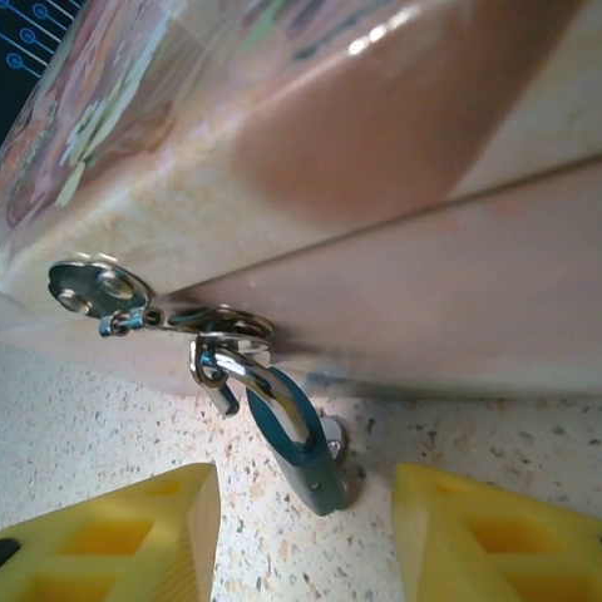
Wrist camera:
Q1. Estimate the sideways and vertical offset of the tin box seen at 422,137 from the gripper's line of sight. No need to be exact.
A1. Right 9mm / up 67mm

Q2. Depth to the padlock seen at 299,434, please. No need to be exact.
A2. 95mm

